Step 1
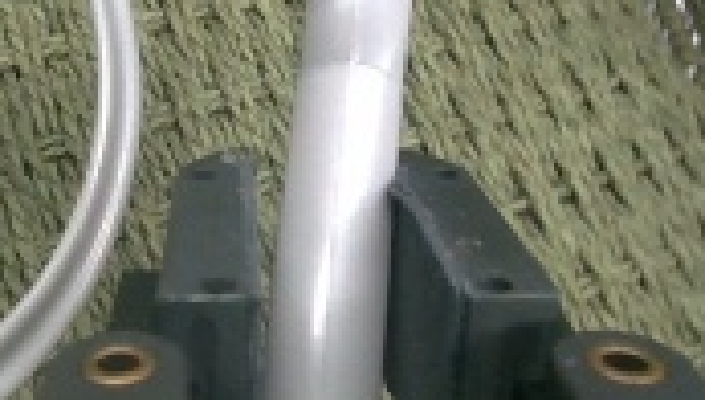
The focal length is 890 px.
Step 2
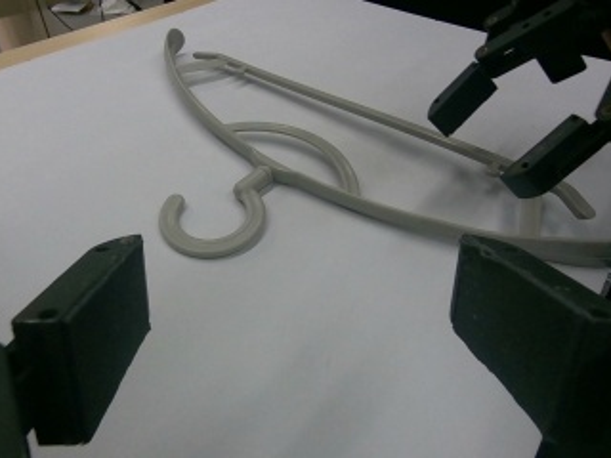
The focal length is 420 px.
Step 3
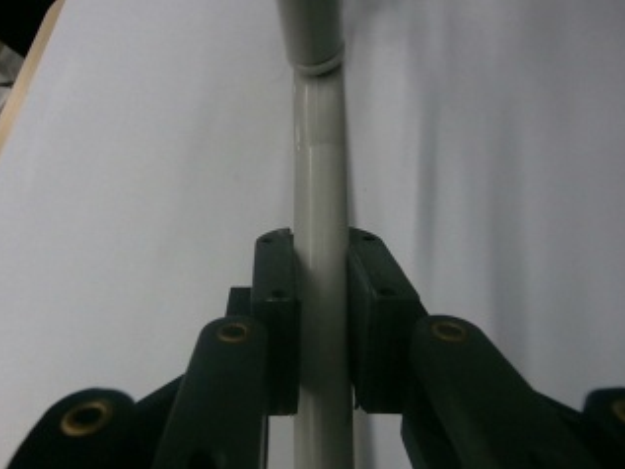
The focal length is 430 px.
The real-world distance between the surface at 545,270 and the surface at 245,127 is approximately 0.18 m.
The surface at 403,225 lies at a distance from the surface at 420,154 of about 0.04 m.
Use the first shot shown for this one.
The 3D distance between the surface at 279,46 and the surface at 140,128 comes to 0.04 m.
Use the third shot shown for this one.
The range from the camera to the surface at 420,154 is 0.20 m.
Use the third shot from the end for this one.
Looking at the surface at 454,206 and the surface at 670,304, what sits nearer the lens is the surface at 454,206.
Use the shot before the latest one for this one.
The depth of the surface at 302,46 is 0.45 m.
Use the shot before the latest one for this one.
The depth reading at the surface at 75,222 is 0.24 m.
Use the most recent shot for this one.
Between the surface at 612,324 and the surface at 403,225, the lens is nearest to the surface at 612,324.
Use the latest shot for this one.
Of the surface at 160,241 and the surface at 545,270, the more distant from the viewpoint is the surface at 160,241.
